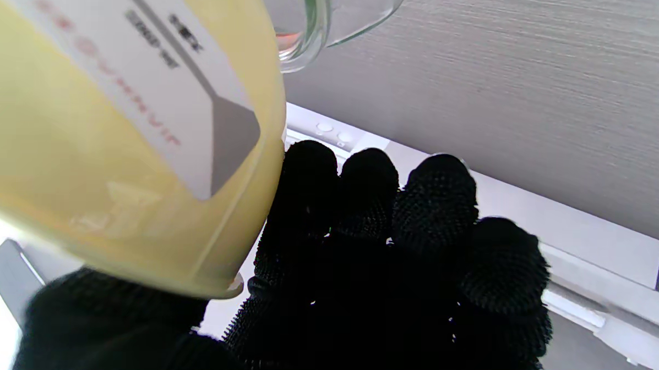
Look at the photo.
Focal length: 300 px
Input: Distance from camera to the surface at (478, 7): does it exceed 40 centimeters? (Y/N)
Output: N
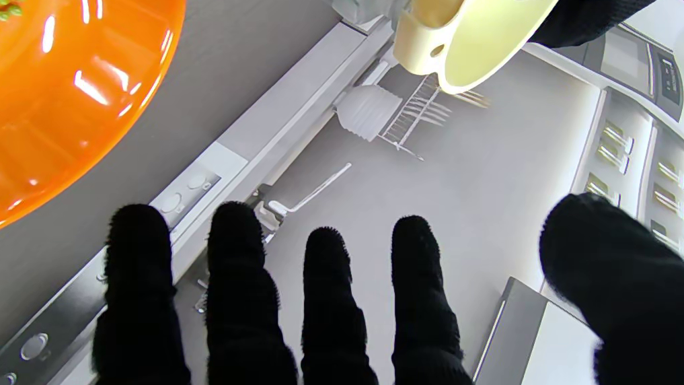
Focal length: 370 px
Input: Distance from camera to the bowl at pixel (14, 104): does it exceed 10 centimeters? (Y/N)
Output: Y
